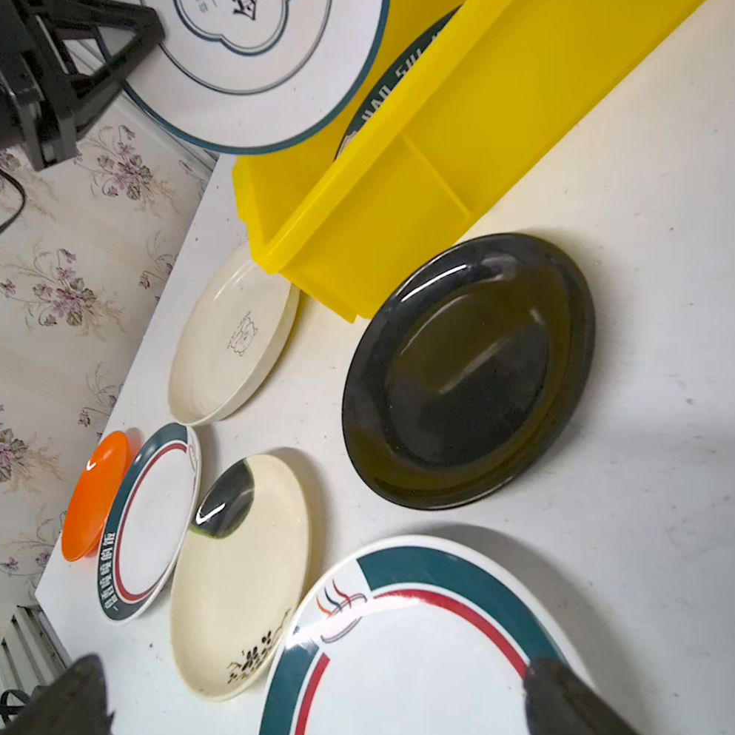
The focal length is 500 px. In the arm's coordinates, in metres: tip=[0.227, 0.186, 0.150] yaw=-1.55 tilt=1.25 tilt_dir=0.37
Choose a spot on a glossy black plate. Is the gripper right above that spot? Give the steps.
Glossy black plate: at (472, 360)
Spot straight below the gripper: (599, 729)
Gap right in the picture ≈ -0.011 m
Gap up in the picture ≈ 0.163 m
Picture right, in the arm's axes = (cos(yaw), sin(yaw)) = (cos(-1.55), sin(-1.55)) = (0.021, -1.000)
Picture up, in the arm's axes = (-sin(yaw), cos(yaw)) = (1.000, 0.021)
Move = gap right × picture right + gap up × picture up = -0.011 × (0.021, -1.000) + 0.163 × (1.000, 0.021) = (0.163, 0.014) m
New position = tip + move = (0.227, 0.186) + (0.163, 0.014) = (0.390, 0.200) m
Length of the move = √(0.163² + 0.014²) = 0.164 m
Lined up (within 0.02 m)? 0.164 ≥ 0.02, so no
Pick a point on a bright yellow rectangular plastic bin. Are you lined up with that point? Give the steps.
Bright yellow rectangular plastic bin: at (556, 27)
Spot straight below the gripper: (599, 729)
Gap right in the picture ≈ 0.095 m, after correcting for the viewing angle (in raw pixels, the point is left of the landing spot)
Gap up in the picture ≈ 0.268 m
Picture right, in the arm's axes = (cos(yaw), sin(yaw)) = (cos(-1.55), sin(-1.55)) = (0.021, -1.000)
Picture up, in the arm's axes = (-sin(yaw), cos(yaw)) = (1.000, 0.021)
Move = gap right × picture right + gap up × picture up = 0.095 × (0.021, -1.000) + 0.268 × (1.000, 0.021) = (0.270, -0.089) m
New position = tip + move = (0.227, 0.186) + (0.270, -0.089) = (0.497, 0.097) m
Length of the move = √(0.270² + (-0.089)²) = 0.284 m
Lined up (within 0.02 m)? 0.284 ≥ 0.02, so no
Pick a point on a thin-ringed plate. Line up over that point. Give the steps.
Thin-ringed plate: at (156, 499)
Spot straight below the gripper: (599, 729)
Gap right in the picture ≈ -0.356 m
Gap up in the picture ≈ 0.206 m
Picture right, in the arm's axes = (cos(yaw), sin(yaw)) = (cos(-1.55), sin(-1.55)) = (0.021, -1.000)
Picture up, in the arm's axes = (-sin(yaw), cos(yaw)) = (1.000, 0.021)
Move = gap right × picture right + gap up × picture up = -0.356 × (0.021, -1.000) + 0.206 × (1.000, 0.021) = (0.199, 0.360) m
New position = tip + move = (0.227, 0.186) + (0.199, 0.360) = (0.426, 0.546) m
Length of the move = √(0.199² + 0.360²) = 0.411 m
Lined up already (within 0.02 m)? 0.411 ≥ 0.02, so no
